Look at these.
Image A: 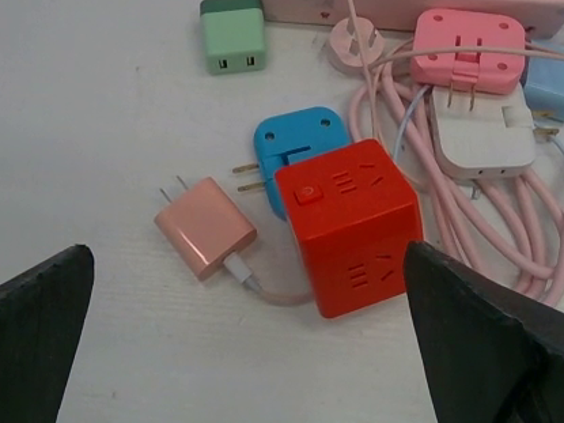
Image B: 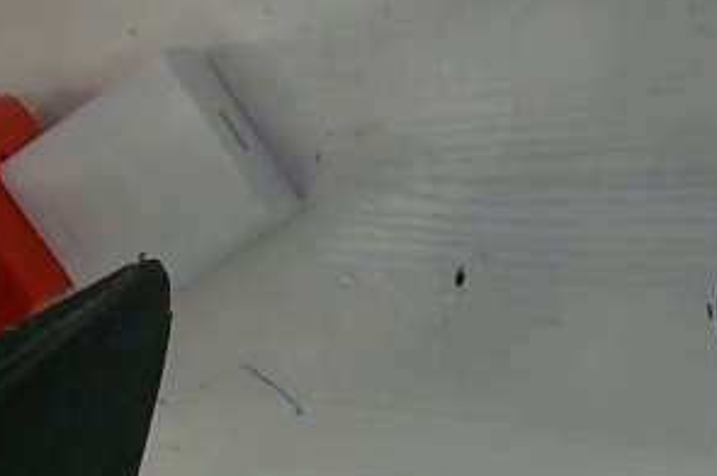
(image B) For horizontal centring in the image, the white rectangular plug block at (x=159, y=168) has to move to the right.
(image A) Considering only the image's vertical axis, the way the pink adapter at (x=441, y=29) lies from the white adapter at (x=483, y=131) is up.
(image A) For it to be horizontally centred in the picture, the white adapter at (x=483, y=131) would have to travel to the left.
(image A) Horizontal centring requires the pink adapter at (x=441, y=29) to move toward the left.
